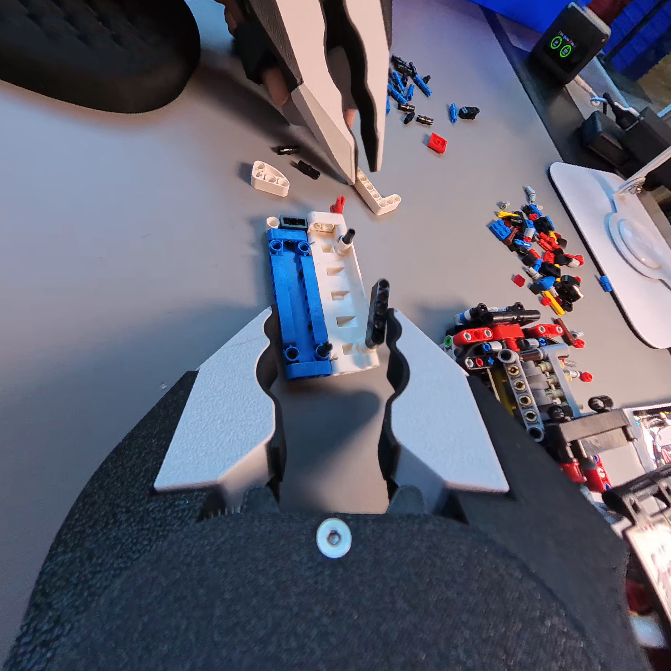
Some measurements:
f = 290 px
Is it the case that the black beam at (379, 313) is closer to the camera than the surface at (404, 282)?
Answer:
yes
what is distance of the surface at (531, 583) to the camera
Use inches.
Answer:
approximately 1.7 inches
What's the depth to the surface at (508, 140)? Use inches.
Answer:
approximately 12.6 inches
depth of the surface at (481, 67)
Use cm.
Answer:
approximately 36.3 centimeters
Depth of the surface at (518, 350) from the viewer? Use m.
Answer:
approximately 0.172 meters
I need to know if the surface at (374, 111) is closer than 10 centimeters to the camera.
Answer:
no
